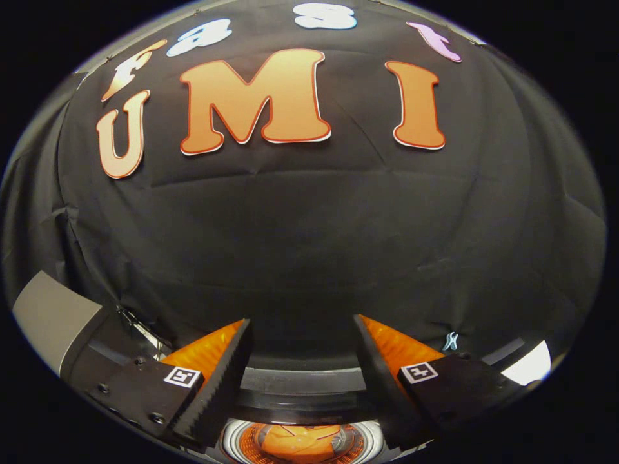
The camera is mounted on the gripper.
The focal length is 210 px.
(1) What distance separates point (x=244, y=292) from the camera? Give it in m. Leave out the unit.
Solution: 0.586
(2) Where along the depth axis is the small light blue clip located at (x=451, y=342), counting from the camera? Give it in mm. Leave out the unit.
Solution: 773
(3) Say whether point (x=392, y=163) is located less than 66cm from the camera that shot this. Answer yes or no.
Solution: yes
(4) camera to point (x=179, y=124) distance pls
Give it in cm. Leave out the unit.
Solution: 38.1
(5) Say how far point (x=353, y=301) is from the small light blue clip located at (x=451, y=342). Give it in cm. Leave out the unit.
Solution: 81.5
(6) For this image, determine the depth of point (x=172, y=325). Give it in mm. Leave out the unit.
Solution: 711
